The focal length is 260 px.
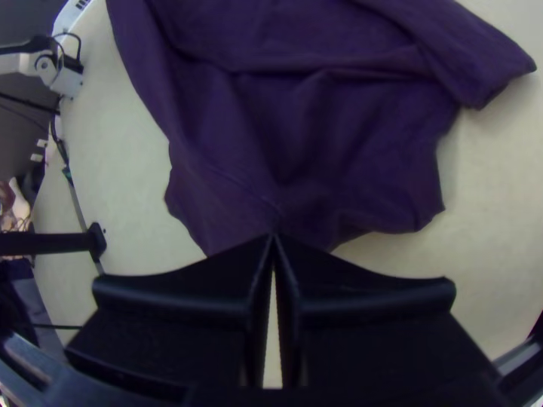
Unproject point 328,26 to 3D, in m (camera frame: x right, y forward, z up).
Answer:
(0.053, 0.195, 0.162)

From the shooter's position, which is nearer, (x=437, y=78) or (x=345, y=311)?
(x=345, y=311)

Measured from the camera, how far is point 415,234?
0.19m

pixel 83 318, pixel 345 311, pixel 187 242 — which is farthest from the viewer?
pixel 83 318

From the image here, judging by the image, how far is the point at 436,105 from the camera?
175mm

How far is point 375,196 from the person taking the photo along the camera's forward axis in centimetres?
18.2

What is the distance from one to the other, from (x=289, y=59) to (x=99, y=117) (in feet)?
1.05

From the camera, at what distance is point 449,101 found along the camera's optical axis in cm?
17.1

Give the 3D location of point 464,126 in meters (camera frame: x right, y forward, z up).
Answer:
(0.173, 0.176, 0.063)

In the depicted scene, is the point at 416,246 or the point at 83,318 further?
the point at 83,318

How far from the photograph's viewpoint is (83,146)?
346 mm

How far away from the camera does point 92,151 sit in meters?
0.33

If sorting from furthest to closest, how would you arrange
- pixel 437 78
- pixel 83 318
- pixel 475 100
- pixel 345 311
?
pixel 83 318 > pixel 437 78 > pixel 475 100 > pixel 345 311

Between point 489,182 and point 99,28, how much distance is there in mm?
707

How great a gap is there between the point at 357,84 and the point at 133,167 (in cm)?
27.5

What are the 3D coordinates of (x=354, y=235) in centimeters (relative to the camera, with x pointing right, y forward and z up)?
(6.7, 20.1, -2.7)

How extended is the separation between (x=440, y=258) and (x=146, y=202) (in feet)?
1.03

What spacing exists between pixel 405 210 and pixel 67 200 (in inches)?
19.83

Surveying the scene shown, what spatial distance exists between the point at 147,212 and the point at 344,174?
22.7cm

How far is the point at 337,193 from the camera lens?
19.1 cm

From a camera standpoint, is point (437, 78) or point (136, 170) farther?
point (136, 170)

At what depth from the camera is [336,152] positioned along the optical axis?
0.621 ft

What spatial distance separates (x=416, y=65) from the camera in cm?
16.7
